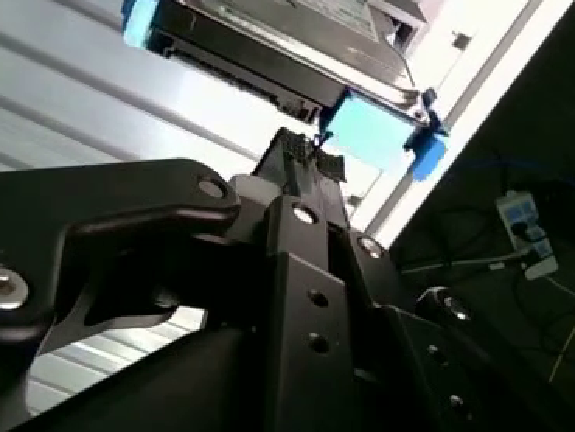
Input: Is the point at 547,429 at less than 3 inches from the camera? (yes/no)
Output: no
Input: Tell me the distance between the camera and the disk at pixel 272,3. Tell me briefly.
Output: Close to 8.7 inches.
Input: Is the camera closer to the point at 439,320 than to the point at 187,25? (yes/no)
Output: yes
